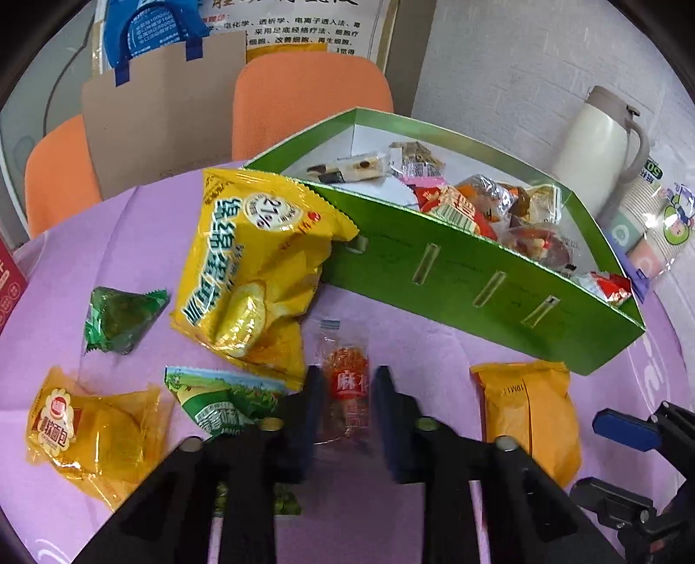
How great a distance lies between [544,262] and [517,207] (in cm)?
15.6

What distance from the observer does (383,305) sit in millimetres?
167

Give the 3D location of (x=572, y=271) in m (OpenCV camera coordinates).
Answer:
(0.138, -0.021, 0.121)

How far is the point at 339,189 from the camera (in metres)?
0.115

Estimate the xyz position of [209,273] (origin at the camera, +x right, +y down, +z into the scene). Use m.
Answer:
(-0.056, -0.013, 0.097)

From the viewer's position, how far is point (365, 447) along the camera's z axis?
0.115 m

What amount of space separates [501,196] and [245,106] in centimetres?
48.8

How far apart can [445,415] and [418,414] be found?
5.3cm

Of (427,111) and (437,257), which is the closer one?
(437,257)

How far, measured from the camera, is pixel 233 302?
10.9 cm

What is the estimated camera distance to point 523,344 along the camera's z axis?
14.8cm

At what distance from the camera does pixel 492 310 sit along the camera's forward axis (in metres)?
0.137

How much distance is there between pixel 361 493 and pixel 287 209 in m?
0.130

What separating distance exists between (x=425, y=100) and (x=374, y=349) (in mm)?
960

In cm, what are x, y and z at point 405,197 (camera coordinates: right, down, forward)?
(4.2, -8.1, 18.6)

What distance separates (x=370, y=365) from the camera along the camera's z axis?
14.1 cm

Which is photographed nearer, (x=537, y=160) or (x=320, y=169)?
(x=320, y=169)

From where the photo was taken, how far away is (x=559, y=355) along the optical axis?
14.1 cm

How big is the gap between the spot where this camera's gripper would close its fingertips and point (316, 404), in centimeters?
3.8

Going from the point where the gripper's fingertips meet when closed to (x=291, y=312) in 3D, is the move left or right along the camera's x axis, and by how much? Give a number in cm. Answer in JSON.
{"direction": "left", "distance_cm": 2.8}

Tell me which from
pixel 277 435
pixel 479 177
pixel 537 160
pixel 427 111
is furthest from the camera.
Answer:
pixel 427 111

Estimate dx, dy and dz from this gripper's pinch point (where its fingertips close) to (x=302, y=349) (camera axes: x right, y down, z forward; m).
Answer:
(-0.024, -0.011, 0.011)

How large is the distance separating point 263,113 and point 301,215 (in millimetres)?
485

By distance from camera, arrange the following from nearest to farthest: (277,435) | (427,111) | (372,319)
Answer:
(277,435)
(372,319)
(427,111)

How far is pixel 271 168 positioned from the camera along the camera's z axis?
0.501 feet

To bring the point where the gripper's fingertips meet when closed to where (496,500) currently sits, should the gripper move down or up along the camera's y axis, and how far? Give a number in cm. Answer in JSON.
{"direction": "down", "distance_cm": 1.8}
